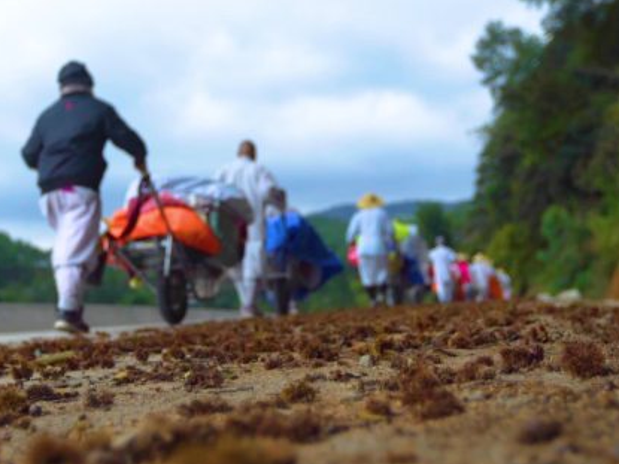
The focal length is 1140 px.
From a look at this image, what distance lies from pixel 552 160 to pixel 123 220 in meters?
26.9

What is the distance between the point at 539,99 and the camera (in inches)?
1361

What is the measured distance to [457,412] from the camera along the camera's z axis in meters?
2.67

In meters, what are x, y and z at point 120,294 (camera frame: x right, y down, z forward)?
(-9.74, 3.22, 58.29)

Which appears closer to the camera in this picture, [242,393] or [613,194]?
[242,393]

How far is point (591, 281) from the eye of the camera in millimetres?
26402

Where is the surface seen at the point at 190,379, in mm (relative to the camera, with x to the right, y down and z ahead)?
(-427, 528, 4066)

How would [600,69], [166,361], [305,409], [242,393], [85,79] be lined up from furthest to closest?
[600,69] → [85,79] → [166,361] → [242,393] → [305,409]

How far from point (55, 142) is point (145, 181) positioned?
1.12 meters

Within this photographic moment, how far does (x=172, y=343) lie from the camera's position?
593 cm

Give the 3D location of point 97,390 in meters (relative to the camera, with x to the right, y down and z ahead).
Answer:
(-0.78, 0.58, 4.17)

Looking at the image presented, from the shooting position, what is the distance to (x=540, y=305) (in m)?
9.00

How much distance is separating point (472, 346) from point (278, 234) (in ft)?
34.7

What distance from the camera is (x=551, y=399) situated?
2857 millimetres

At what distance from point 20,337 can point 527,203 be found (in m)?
33.1

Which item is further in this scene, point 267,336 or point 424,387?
point 267,336

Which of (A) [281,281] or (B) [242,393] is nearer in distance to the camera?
(B) [242,393]

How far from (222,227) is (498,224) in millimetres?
40650

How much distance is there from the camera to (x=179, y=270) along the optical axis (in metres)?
11.7

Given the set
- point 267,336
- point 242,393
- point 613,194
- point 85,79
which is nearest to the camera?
point 242,393

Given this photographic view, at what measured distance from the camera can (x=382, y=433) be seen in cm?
245

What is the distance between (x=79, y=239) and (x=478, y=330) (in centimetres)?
511

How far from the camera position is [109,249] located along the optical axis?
1154 centimetres
